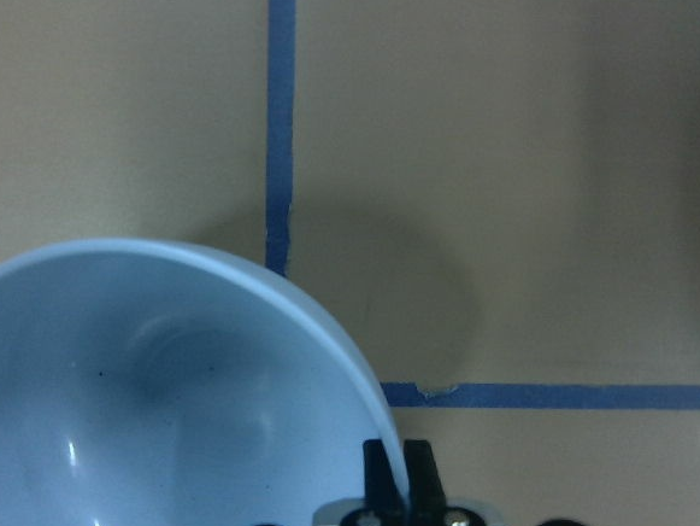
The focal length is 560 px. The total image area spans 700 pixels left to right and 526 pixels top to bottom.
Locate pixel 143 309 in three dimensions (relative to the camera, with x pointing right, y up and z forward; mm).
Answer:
(-65, -15, 175)

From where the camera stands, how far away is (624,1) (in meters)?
0.210

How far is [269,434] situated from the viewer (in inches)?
7.40

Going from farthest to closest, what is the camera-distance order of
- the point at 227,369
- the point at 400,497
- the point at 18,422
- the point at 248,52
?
the point at 248,52 → the point at 227,369 → the point at 18,422 → the point at 400,497

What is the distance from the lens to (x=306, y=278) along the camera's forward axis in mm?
215

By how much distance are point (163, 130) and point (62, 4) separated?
2.28 inches

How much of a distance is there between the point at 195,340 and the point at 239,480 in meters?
0.049

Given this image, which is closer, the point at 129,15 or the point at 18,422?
the point at 18,422

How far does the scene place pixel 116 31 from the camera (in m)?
0.208

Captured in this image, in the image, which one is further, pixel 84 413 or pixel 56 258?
pixel 84 413

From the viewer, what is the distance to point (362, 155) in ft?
0.696

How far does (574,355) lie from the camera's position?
21.9 centimetres

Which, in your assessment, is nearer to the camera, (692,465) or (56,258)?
(56,258)

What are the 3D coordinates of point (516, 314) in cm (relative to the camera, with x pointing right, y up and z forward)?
(6.5, -2.0, 21.7)

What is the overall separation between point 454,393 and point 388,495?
0.098 meters

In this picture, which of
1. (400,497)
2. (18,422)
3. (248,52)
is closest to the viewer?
(400,497)

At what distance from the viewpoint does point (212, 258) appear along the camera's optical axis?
150 millimetres

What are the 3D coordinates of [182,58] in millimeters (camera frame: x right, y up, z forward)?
(-62, 76, 209)

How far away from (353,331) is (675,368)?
5.05 inches

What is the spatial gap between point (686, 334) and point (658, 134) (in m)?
0.079

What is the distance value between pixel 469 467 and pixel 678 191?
13.5 cm

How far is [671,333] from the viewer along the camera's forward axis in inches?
8.60

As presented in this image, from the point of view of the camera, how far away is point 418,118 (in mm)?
211
